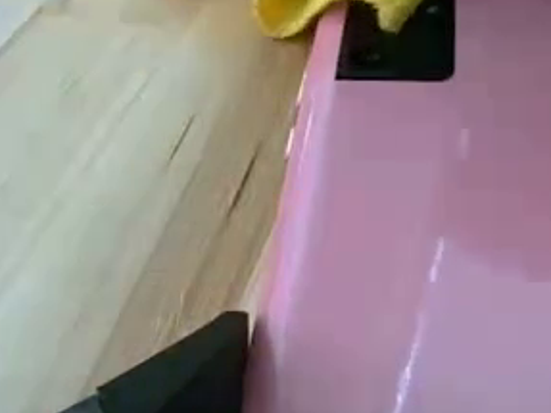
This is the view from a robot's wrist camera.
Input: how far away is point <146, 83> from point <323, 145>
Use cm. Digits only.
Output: 5.5
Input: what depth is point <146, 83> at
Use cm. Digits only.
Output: 15.6
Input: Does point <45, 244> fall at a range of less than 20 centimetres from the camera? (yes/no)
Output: yes
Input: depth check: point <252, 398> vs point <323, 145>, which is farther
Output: point <323, 145>
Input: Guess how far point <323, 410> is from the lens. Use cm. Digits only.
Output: 8.9
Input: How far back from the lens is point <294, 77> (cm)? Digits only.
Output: 14.5
